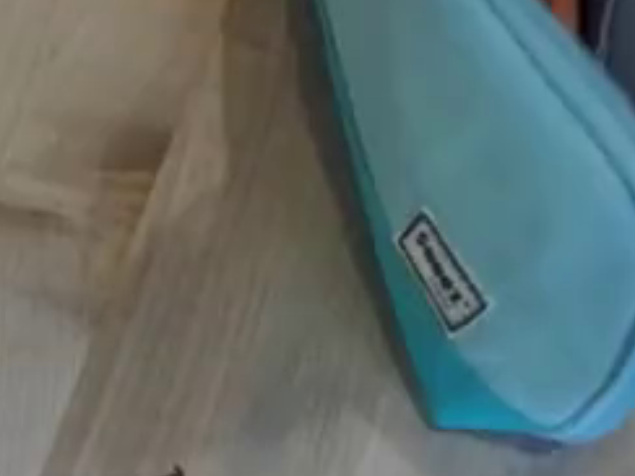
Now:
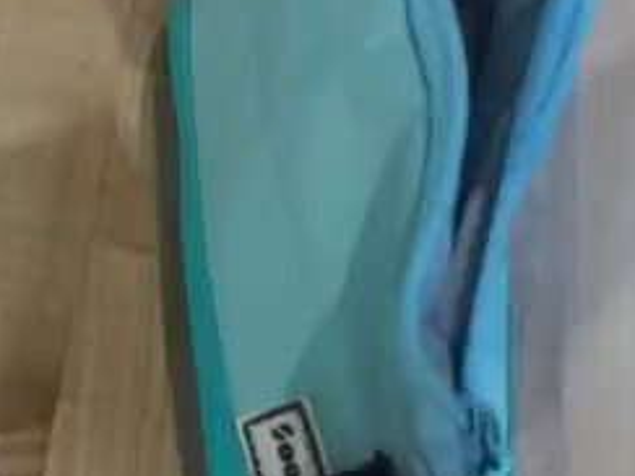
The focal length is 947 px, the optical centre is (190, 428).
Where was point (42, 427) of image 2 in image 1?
[151, 172]
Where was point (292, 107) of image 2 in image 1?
out of view
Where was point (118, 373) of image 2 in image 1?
[219, 140]
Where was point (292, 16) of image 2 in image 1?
out of view
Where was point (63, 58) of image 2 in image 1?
out of view
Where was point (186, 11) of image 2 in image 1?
out of view
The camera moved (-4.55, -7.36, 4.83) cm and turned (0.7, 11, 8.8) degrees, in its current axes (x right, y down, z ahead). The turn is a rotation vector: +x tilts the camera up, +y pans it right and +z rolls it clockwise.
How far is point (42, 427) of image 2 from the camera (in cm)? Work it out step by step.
Match in image 1: (151, 172)
Lens distortion: small
Corrected for the turn = (151, 172) rotated by (-0.7, -11, -8.8) degrees = (-73, 200)
Shift in y = 200 - 427 = -227 px
Pixels from centre = 200 - 428 = -228 px
Depth = (focal length * move down - pixels from centre * move ahead) / shift = (947 * (-7.36) - (-228) * 4.83) / (-227) = (-6969.92 - (-1101.24)) / (-227) = -5868.68 / (-227) = 25.9 cm
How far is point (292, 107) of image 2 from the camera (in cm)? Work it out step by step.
Match in image 1: out of view, so can't triangulate
Depth by eye: about 21.2 cm
